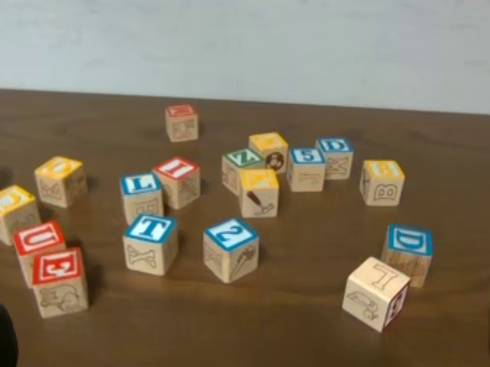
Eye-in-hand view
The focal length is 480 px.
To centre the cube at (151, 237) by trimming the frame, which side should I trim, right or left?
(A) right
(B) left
A
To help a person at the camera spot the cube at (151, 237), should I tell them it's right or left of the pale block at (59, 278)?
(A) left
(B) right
B
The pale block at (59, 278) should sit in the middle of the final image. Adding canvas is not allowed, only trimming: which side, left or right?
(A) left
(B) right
B
